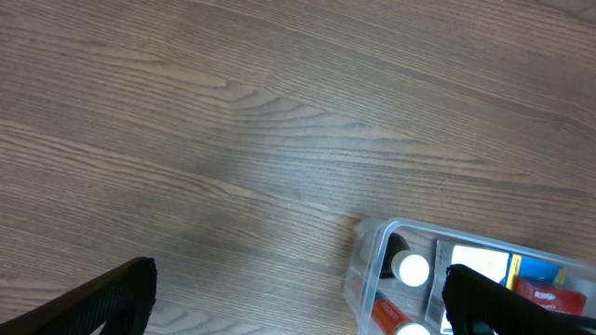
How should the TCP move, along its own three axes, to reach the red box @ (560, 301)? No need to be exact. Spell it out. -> right thirty-one centimetres, down twenty-three centimetres and forward eighteen centimetres
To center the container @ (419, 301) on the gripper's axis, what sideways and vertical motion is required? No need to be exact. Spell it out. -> right sixteen centimetres and down twenty-seven centimetres
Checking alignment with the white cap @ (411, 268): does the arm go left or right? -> right
